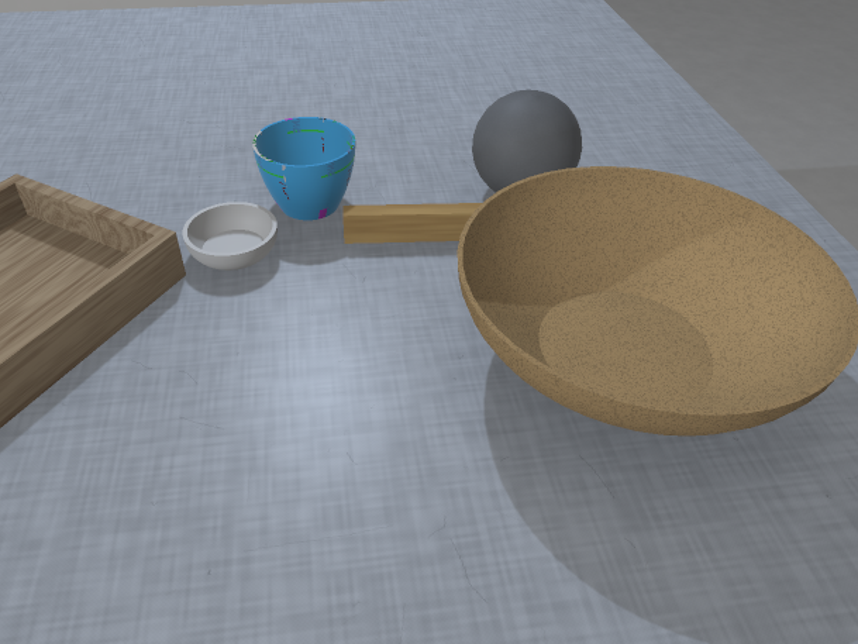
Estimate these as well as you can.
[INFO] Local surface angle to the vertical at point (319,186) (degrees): 11 degrees
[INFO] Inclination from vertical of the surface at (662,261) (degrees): 51 degrees
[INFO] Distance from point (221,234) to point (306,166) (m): 0.066m
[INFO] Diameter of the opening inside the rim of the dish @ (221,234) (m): 0.047m
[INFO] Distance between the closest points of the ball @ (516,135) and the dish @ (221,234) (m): 0.126m
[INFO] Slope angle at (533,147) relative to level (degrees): 62 degrees
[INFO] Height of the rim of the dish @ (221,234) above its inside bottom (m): 0.014m
